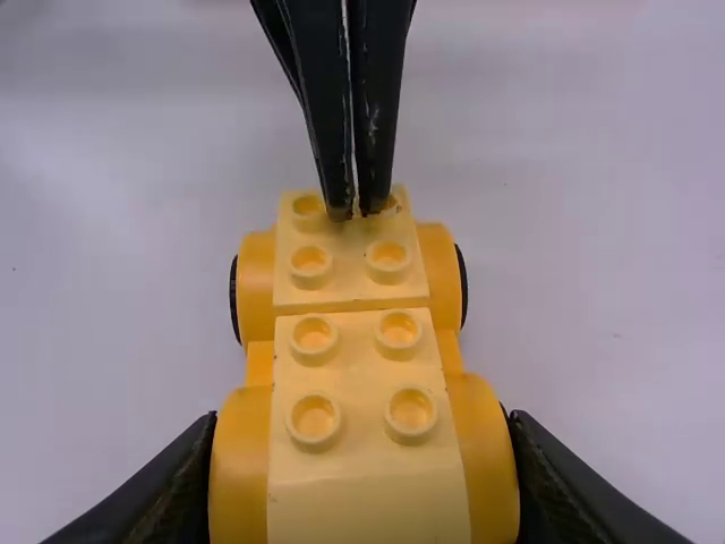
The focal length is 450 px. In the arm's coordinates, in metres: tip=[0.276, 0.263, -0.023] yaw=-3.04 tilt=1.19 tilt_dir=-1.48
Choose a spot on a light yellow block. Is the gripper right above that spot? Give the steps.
Light yellow block: at (366, 467)
Where the gripper would land: (367, 440)
Gap right in the image: about 0.000 m
Gap up in the image: about -0.011 m
Image right, in the arm's axes = (cos(yaw), sin(yaw)) = (cos(-3.04), sin(-3.04)) = (-0.995, -0.101)
Image up, in the arm's axes = (-sin(yaw), cos(yaw)) = (0.101, -0.995)
Move = gap right * image right + gap up * image up = 0.000 * (-0.995, -0.101) + (-0.011) * (0.101, -0.995) = (-0.001, 0.011) m
Target = tip + move = (0.276, 0.263) + (-0.001, 0.011) = (0.275, 0.274) m
Length of the move = sqrt((-0.001)^2 + 0.011^2) = 0.011 m
Lined up (within 0.02 m)? 0.011 < 0.02, so yes
